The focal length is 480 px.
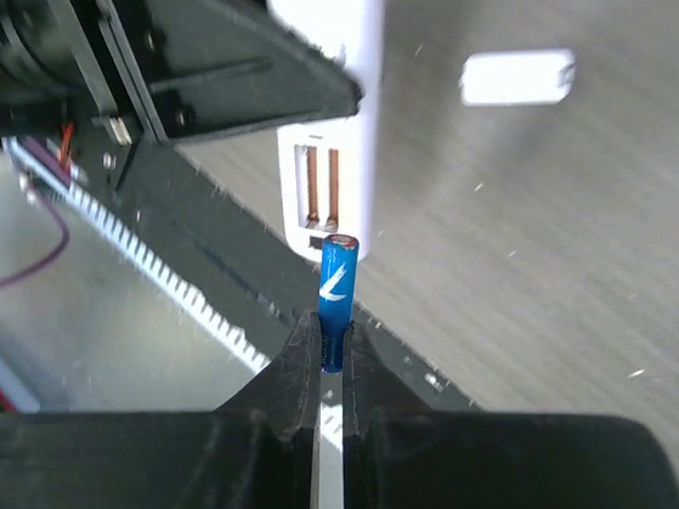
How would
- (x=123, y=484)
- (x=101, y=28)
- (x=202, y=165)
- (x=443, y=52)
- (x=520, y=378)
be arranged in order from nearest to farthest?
(x=123, y=484), (x=101, y=28), (x=443, y=52), (x=520, y=378), (x=202, y=165)

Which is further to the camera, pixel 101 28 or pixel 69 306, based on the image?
pixel 69 306

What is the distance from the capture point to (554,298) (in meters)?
0.311

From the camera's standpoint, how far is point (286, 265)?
1.282 feet

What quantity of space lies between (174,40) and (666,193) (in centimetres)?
26.9

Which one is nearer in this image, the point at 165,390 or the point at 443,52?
the point at 443,52

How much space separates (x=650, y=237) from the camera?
278mm

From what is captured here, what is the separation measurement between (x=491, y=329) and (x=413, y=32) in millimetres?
205

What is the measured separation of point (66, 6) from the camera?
172mm

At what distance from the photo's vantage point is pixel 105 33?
6.84 inches

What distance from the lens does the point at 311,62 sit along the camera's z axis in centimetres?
17.4

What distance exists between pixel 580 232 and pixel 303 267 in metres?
0.202

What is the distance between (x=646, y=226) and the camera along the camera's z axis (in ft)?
0.911

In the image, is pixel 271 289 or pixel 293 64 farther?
pixel 271 289

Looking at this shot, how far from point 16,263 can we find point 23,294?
39mm

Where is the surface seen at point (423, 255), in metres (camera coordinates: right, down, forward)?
(0.060, 0.001, 0.341)

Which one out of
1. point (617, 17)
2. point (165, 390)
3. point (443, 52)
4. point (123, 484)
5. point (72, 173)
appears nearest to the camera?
point (123, 484)

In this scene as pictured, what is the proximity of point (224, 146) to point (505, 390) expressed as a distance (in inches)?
11.29

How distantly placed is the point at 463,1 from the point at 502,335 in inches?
8.56

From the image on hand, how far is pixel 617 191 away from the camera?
0.279 meters

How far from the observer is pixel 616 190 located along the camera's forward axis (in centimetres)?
27.9

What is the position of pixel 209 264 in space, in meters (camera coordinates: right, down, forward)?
(-0.115, 0.009, 0.422)

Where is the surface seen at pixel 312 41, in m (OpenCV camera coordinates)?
(-0.010, -0.079, 0.177)
